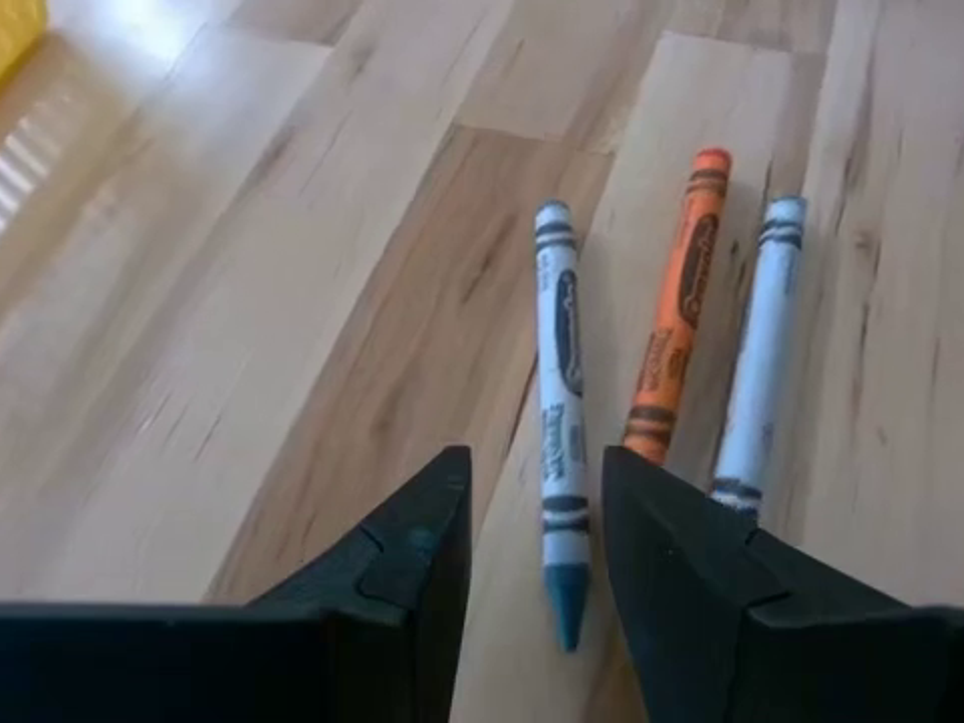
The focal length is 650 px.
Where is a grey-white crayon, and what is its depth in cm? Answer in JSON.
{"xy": [567, 549], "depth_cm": 11.4}
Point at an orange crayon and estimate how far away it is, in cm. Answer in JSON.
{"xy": [655, 402], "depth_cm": 12.4}
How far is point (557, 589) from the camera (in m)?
0.11
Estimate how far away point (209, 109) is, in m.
0.18
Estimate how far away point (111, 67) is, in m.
0.19
